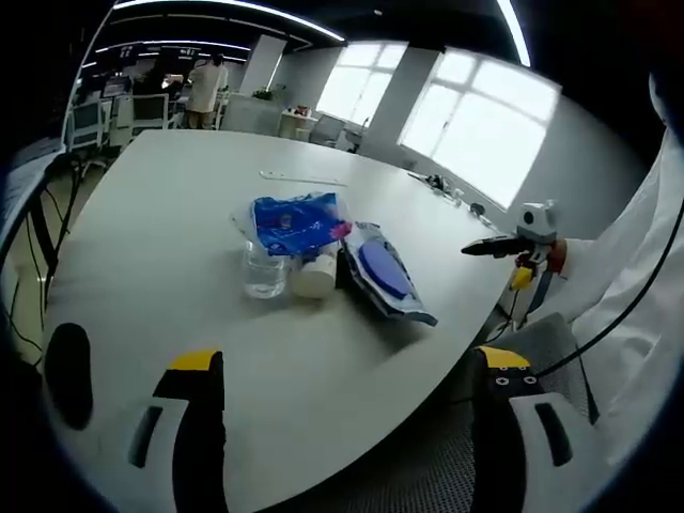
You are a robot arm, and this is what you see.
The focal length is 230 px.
Question: From where this photo was taken, how far away is the spot at 444,175, in centimeters? No need to be exact.
Answer: Approximately 242 centimeters.

Question: Tell me the distance from the viewpoint to the spot at 376,213. (Unit: centimeters) No need to be exact.
Answer: The camera is 62 centimeters from the spot at 376,213.

Question: Taking 12 centimeters as the threshold, is the crumpled blue bag seen at 295,222 beyond it from the camera? Answer yes or no.
Answer: Yes

Question: The flat pouch seen at 384,269 from the white roll seen at 315,278, distance, in centimeters? No need to be exact.
Answer: I get 11 centimeters.

Question: The flat pouch seen at 384,269: more than 70 centimeters from the lens or not? Answer yes or no.
Answer: No

Question: I'm trying to figure out how much farther back the spot at 373,113 is than the white roll seen at 315,278. Any idea, in centimeters? No need to be exact.
Answer: Approximately 275 centimeters.

